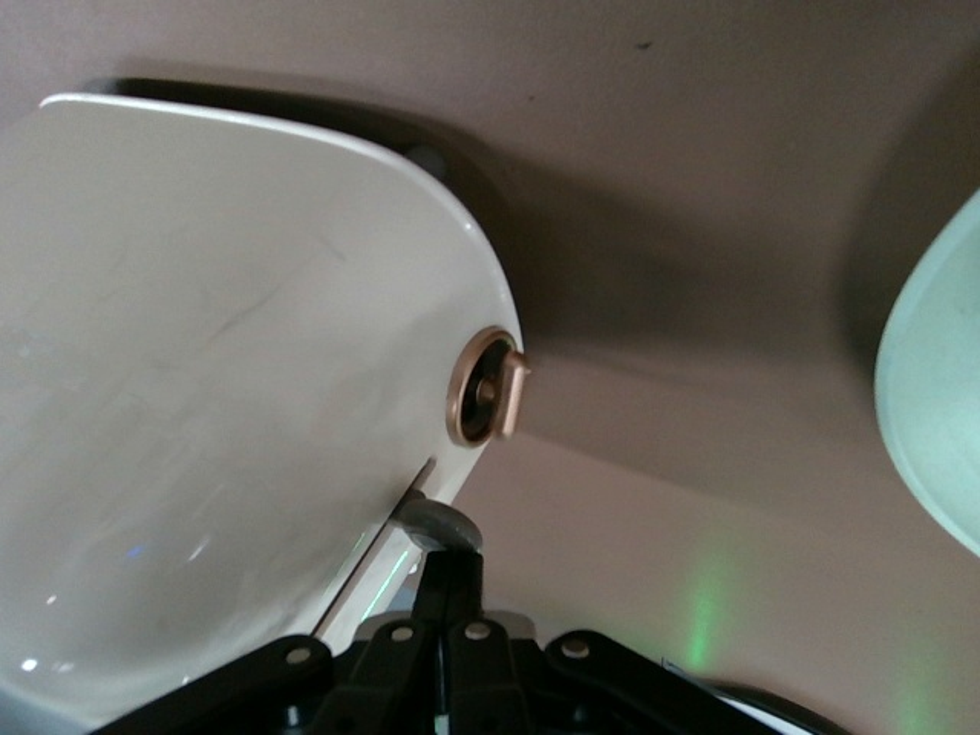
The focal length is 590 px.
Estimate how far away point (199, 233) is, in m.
0.150
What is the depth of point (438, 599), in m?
0.126
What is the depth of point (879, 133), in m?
0.120
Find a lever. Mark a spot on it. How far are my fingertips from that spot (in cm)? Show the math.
Where the fingertips would meet: at (459, 571), depth ≈ 15.5 cm
Lever: at (510, 398), depth ≈ 18.4 cm
Forward = object depth − fingertip depth = 18.4 − 15.5 = 2.9 cm
Right of the fingertips ≈ 1.4 cm
Down from the fingertips ≈ -4.4 cm
Distance = √(forward² + right² + down²) = √(2.9² + 1.4² + (-4.4)²) = 5.5 cm
